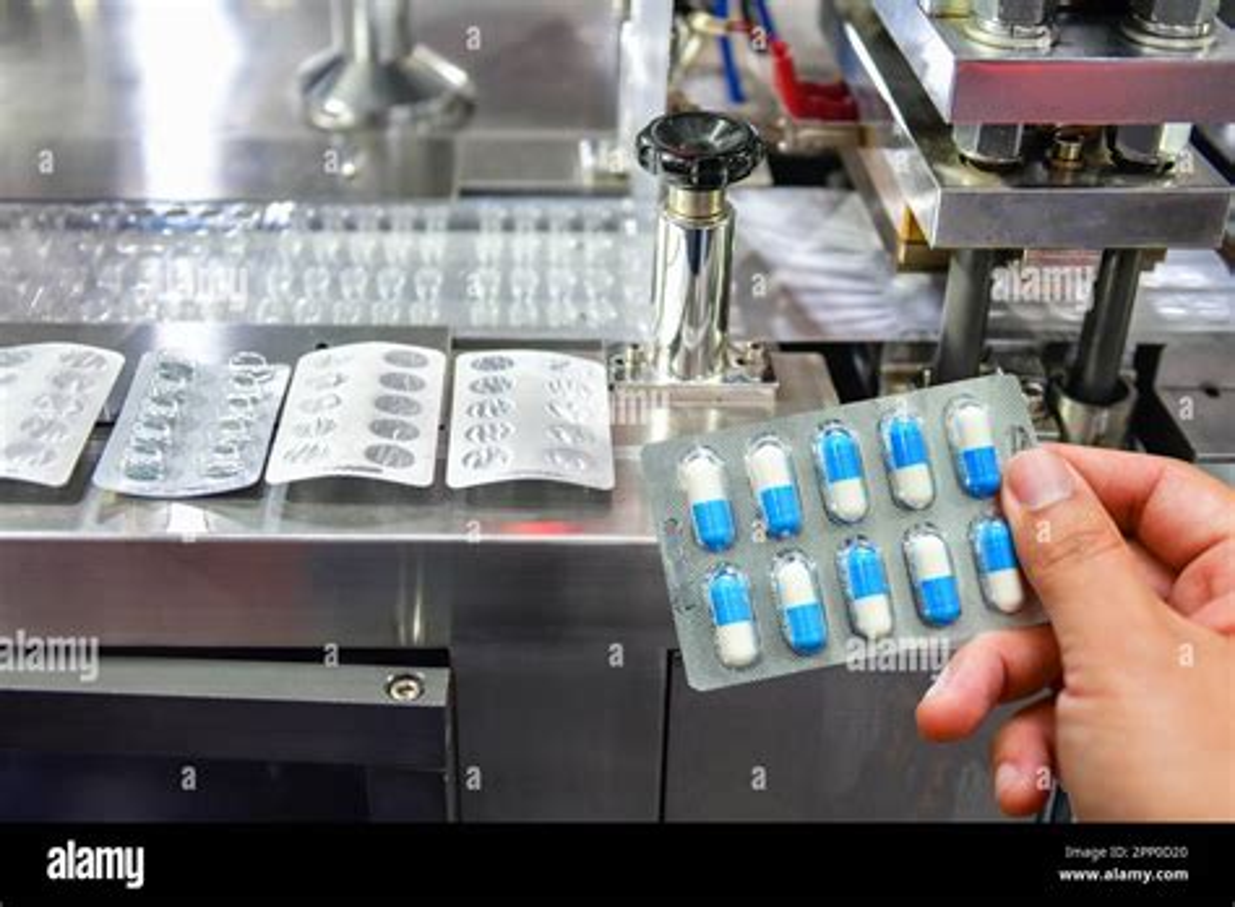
- the metal cylinder located at x=691, y=285 long side: 7.4 centimeters.
- the metal cylinder located at x=691, y=285 - width: 2.9 centimeters.
- true distance the metal bolt located at x=1150, y=144 to the metal cylinder located at x=691, y=285: 18.6 centimeters.
